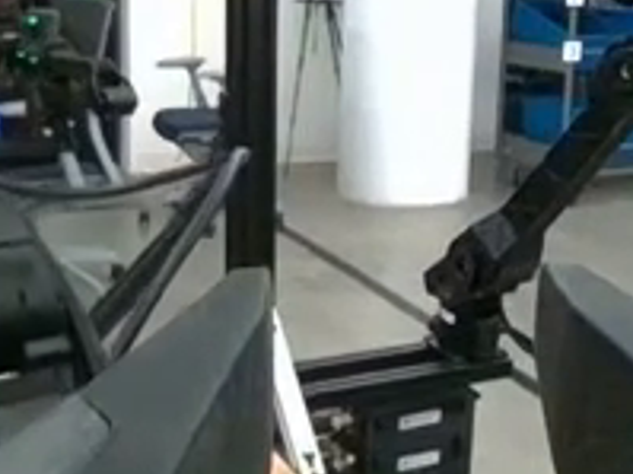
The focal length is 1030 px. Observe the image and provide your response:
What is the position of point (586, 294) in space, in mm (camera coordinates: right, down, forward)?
(25, 5, 98)

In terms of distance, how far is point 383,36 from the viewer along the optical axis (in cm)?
469.7

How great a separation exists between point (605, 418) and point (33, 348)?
15.07 inches

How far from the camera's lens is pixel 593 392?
9.1 centimetres

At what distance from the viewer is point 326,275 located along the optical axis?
4011mm

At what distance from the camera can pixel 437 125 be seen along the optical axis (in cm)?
481.5

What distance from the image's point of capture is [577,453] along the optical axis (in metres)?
0.095

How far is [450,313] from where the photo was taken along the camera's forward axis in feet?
3.470

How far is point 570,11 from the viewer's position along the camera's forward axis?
503.4cm

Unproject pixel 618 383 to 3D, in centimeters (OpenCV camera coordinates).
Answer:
(2.5, 1.2, 8.5)

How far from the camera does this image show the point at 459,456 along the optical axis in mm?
1051

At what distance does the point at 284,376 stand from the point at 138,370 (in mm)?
827

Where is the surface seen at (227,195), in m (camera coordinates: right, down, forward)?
(-0.076, -0.037, 0.887)

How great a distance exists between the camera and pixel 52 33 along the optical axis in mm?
2268
